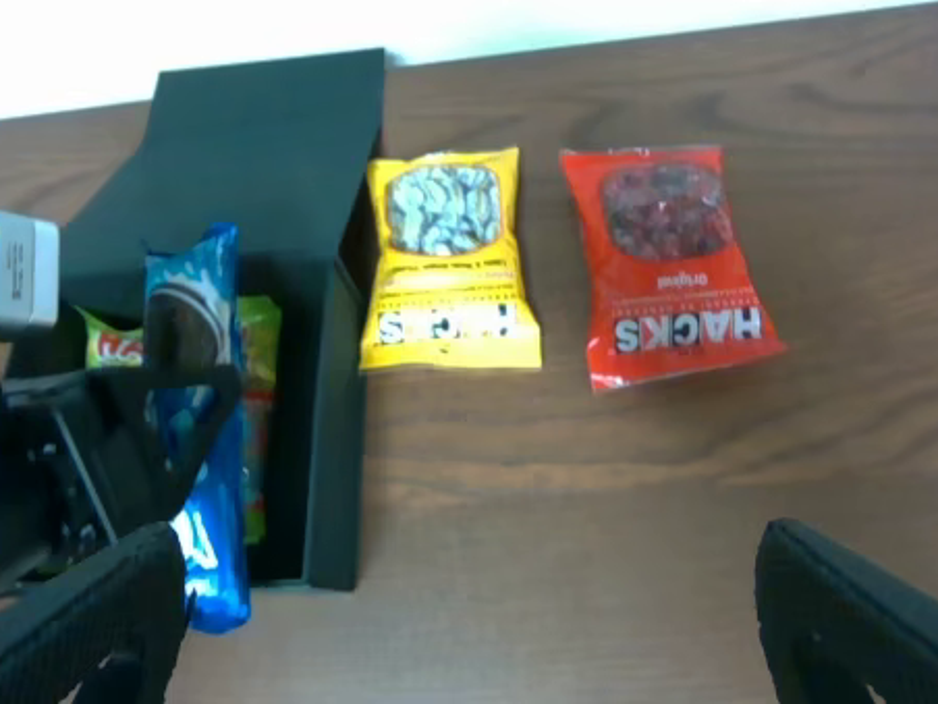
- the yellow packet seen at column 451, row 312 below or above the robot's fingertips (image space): Above
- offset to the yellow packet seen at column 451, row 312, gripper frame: 0.8 cm left, 9.9 cm down and 32.3 cm forward
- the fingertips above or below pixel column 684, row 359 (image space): Below
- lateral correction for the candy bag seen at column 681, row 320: Right
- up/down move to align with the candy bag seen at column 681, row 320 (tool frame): 9.5 cm down
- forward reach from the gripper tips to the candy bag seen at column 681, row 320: 30.3 cm
